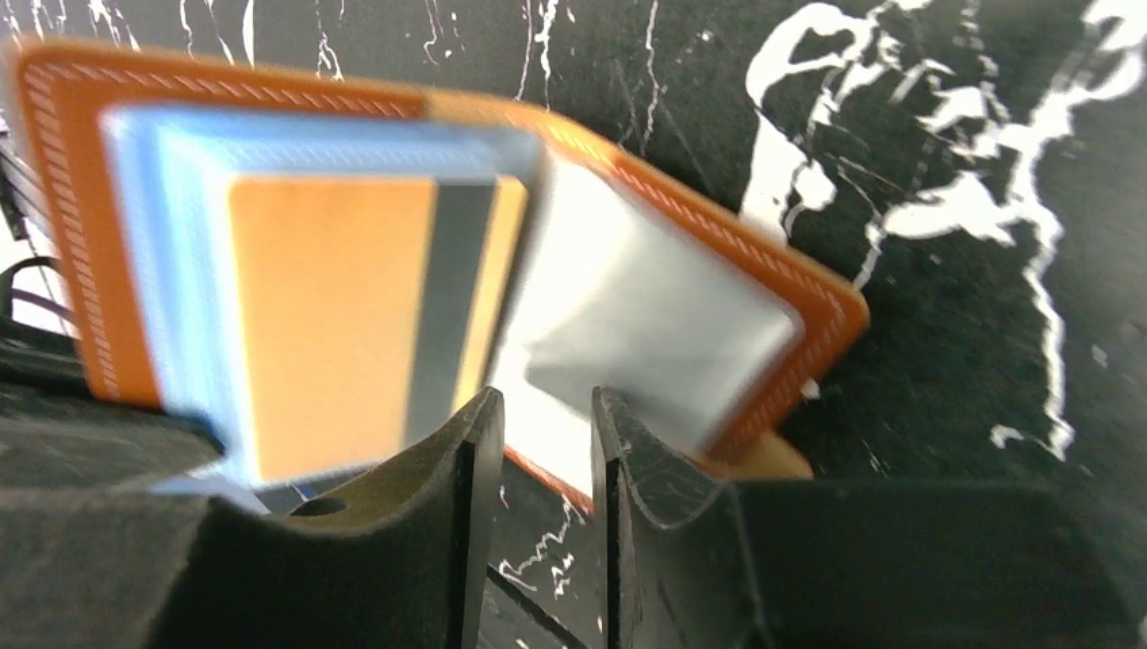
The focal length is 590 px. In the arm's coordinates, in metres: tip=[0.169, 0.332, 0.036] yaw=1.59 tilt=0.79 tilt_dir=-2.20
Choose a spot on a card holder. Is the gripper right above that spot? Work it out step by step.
Card holder: at (77, 77)
Where the gripper would land: (547, 397)
Gap right in the picture ≈ -0.030 m
Gap up in the picture ≈ 0.077 m
Picture right, in the arm's axes = (cos(yaw), sin(yaw)) = (cos(1.59), sin(1.59)) = (-0.019, 1.000)
Picture up, in the arm's axes = (-sin(yaw), cos(yaw)) = (-1.000, -0.019)
Move = gap right × picture right + gap up × picture up = -0.030 × (-0.019, 1.000) + 0.077 × (-1.000, -0.019) = (-0.076, -0.031) m
Goal = tip + move = (0.169, 0.332) + (-0.076, -0.031) = (0.093, 0.301) m
Length of the move = √((-0.076)² + (-0.031)²) = 0.082 m
Lined up (within 0.02 m)? 0.082 ≥ 0.02, so no
